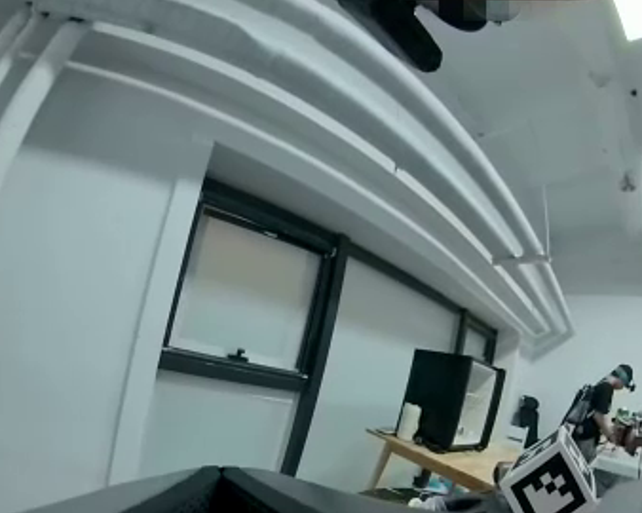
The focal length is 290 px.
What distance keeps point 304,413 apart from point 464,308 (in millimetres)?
1941

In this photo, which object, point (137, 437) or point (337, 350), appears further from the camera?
point (337, 350)

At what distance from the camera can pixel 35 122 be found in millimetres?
670

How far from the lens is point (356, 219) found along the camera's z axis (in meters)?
1.600

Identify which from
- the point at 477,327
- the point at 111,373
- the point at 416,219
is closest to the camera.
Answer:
the point at 111,373

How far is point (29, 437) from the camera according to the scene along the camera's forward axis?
18.39 inches

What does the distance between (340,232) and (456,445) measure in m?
1.298

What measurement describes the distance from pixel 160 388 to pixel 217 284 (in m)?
0.577

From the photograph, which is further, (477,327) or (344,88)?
(477,327)

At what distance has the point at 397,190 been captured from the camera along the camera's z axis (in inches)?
66.99

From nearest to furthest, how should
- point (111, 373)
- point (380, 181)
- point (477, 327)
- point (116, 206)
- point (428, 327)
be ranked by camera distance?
1. point (111, 373)
2. point (116, 206)
3. point (380, 181)
4. point (428, 327)
5. point (477, 327)

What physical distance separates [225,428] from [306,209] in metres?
1.219

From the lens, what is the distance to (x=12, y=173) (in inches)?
23.57

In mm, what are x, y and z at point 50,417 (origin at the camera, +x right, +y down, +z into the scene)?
(-828, 486, 534)

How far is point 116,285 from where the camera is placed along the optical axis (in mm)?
771

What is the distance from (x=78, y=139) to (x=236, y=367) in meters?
1.189

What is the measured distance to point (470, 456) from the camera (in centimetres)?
128.0

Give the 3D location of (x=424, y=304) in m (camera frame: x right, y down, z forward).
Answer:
(0.846, 0.363, 2.406)

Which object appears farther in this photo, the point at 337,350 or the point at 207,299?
the point at 337,350

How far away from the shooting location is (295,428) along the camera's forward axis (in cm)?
144.0

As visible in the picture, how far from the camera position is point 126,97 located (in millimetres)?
903

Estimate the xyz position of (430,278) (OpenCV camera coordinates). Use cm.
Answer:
(80.5, 13.9, 221.4)

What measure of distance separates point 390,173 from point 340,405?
136.3 cm
